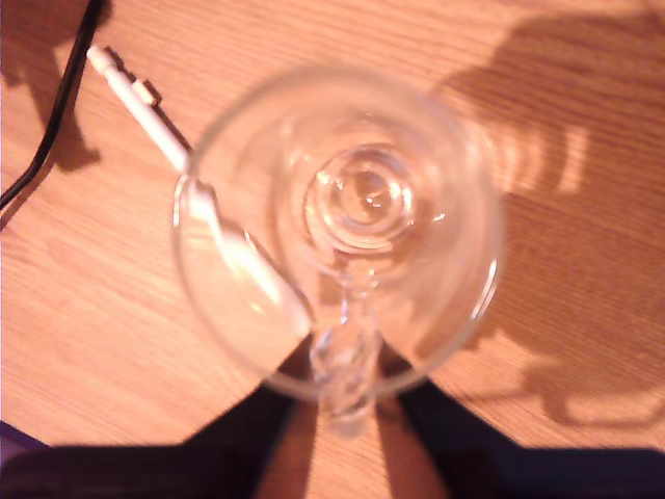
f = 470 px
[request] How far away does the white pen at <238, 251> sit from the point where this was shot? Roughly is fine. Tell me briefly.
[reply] 8 inches from the camera.
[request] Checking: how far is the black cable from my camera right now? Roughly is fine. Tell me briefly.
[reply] Estimated at 8 inches.
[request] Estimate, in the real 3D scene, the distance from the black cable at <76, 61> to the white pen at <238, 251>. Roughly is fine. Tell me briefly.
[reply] It comes to 4 inches.
